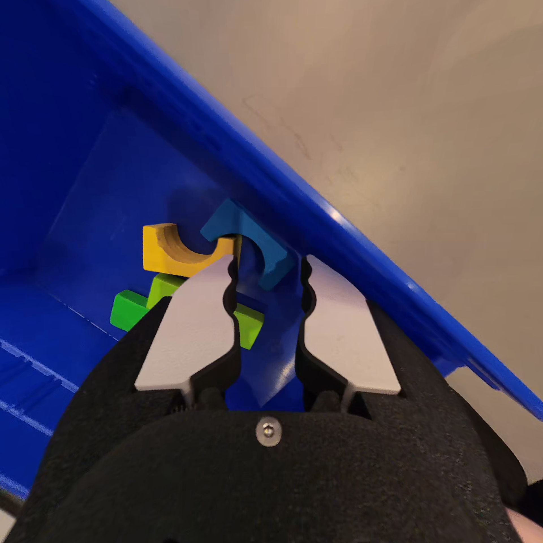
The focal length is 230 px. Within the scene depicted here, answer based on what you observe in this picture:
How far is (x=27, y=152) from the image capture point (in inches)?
5.24

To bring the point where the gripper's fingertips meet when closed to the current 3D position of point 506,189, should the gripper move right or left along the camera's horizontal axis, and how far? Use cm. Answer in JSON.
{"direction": "right", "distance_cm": 16.5}

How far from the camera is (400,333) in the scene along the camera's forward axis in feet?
0.260

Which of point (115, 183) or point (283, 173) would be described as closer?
point (283, 173)

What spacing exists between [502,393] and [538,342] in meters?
0.055

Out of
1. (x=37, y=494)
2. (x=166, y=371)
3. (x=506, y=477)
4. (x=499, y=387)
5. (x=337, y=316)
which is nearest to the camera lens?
(x=37, y=494)

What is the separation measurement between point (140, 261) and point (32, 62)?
0.121 meters

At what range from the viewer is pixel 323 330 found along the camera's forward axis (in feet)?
0.260

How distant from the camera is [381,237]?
174mm

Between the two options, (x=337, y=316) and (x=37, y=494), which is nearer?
(x=37, y=494)

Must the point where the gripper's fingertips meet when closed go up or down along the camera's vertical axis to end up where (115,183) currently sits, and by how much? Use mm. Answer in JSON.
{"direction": "up", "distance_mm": 58}

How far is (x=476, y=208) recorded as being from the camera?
164 millimetres

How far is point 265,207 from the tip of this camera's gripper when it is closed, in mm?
47

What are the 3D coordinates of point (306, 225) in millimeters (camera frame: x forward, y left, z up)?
(112, -17, 23)

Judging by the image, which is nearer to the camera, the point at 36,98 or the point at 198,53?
the point at 36,98

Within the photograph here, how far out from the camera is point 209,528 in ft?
0.123

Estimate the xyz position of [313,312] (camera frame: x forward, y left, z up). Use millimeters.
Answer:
(87, -16, -15)

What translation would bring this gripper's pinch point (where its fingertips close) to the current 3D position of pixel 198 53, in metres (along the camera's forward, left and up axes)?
(0.004, 0.047, 0.133)

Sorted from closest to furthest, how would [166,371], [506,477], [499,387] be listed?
[166,371], [499,387], [506,477]

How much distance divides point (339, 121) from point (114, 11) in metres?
0.132

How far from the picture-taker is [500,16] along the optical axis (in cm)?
13.4

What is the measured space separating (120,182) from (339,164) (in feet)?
0.532

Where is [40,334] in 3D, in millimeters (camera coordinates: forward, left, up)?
(174, 176, -48)

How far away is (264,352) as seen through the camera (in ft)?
0.678

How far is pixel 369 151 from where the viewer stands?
158 millimetres

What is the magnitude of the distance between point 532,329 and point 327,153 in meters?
0.220

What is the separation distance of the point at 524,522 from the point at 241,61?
44.6cm
